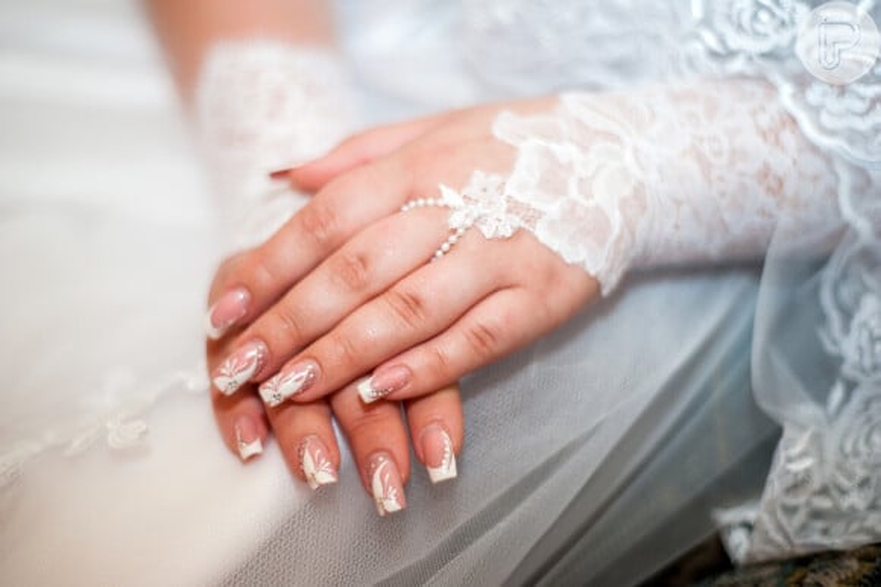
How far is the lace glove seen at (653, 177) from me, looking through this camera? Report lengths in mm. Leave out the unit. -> 371
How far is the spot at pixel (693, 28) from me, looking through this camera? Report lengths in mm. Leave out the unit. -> 385
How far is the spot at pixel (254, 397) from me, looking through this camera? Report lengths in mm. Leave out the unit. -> 361
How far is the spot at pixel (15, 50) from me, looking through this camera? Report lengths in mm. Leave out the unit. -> 494
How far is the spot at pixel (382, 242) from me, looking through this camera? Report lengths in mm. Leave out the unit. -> 360
